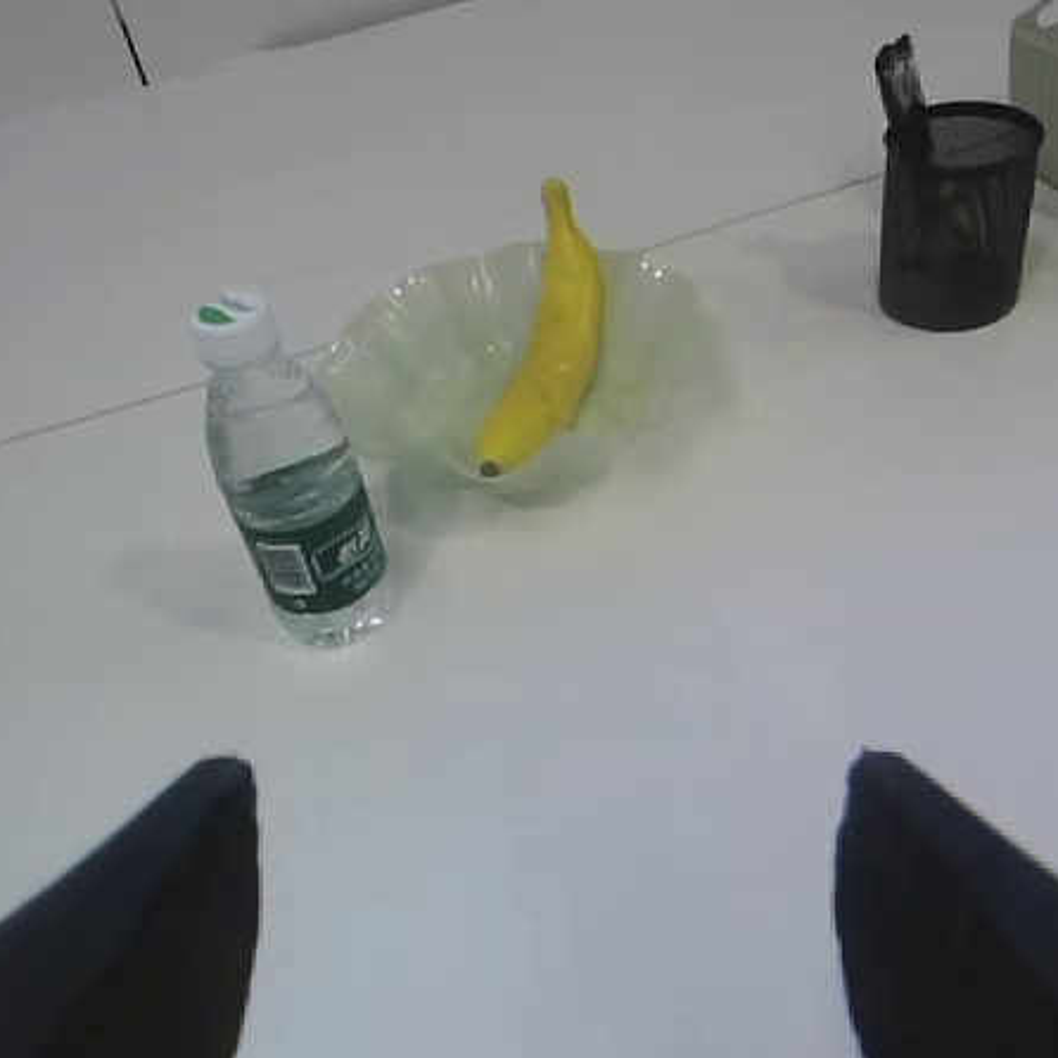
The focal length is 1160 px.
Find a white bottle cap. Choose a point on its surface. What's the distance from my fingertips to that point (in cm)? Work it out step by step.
Where the fingertips would meet: at (546, 838), depth: about 12.0 cm
White bottle cap: at (233, 326), depth: about 44.9 cm
Ahead = object depth - fingertip depth = 44.9 - 12.0 = 32.9 cm
Right of the fingertips: about -11.4 cm
Down from the fingertips: about -11.0 cm
Straight-line distance = sqrt(ahead^2 + right^2 + down^2) = sqrt(32.9^2 + (-11.4)^2 + (-11.0)^2) = 36.5 cm
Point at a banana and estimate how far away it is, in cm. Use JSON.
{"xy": [539, 402], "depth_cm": 62.2}
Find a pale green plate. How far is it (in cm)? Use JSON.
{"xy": [423, 361], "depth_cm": 69.4}
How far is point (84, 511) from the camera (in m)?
0.667
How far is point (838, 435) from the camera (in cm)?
62.2
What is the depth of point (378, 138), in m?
1.005
